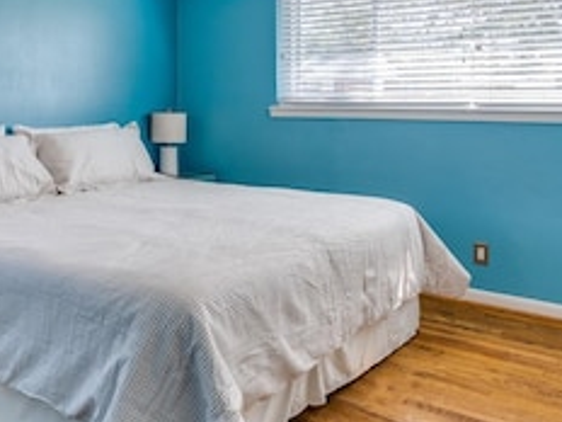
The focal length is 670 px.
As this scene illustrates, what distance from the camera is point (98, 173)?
3799mm

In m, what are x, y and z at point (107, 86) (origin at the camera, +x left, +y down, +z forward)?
(1.23, -0.88, 4.50)

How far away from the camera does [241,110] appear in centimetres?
489

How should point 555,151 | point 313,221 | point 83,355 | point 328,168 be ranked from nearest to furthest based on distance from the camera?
point 83,355 < point 313,221 < point 555,151 < point 328,168

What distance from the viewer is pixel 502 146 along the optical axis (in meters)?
4.00

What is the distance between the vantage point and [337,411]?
2794 mm

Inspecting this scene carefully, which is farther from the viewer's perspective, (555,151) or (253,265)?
(555,151)

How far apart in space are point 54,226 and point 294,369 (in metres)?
1.12

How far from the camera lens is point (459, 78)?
407 cm

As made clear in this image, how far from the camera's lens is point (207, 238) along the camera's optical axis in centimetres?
257

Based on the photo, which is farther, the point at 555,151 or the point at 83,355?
the point at 555,151

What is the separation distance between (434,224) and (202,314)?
2610mm

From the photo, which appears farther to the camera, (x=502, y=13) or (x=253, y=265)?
(x=502, y=13)

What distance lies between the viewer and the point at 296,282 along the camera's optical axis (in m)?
2.41

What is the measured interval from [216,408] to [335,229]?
45.1 inches

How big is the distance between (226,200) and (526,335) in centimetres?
164

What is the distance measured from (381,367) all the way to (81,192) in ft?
5.73

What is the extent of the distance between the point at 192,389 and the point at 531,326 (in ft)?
8.24

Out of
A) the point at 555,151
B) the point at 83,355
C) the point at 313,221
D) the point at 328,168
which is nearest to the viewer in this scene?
the point at 83,355

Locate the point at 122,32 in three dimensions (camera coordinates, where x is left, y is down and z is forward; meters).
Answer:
(1.15, -1.28, 4.55)

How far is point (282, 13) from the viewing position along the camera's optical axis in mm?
4592

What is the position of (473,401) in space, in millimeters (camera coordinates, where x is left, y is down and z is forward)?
(-723, 715, 2960)

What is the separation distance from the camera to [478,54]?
13.1 feet
